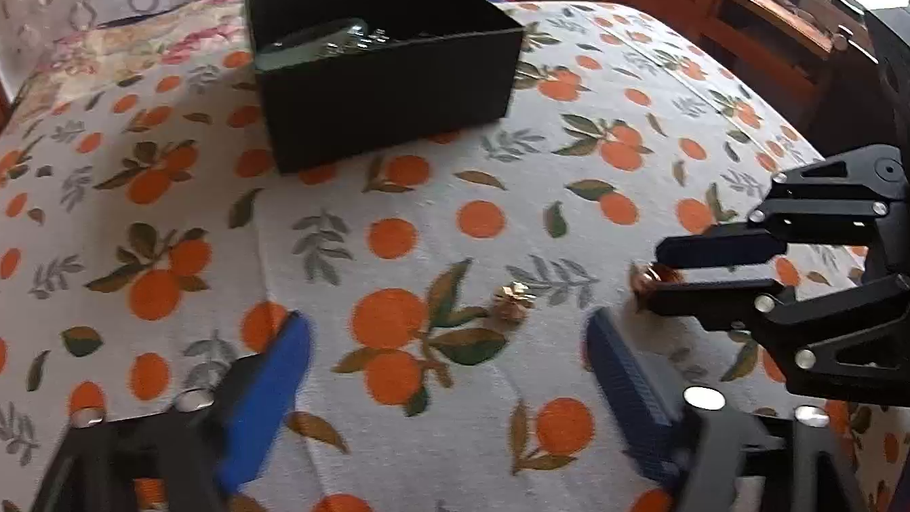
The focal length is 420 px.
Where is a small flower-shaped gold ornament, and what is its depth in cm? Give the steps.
Pixel: (512, 302)
Endpoints: (501, 320), (522, 284)
Span in pixels = sqrt((522 - 501)^2 + (320 - 284)^2) = 42 px
Real span ≈ 1.6 cm
Distance = focal length * real span / span in pixels = 420 * 1.6 / 42 = 16.0 cm
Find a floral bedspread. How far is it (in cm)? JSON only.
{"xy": [451, 473], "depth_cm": 11.1}
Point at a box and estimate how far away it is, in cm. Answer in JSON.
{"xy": [444, 75], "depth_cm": 18.6}
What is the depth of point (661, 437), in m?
0.07
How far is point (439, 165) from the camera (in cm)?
20.1
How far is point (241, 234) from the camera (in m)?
0.16
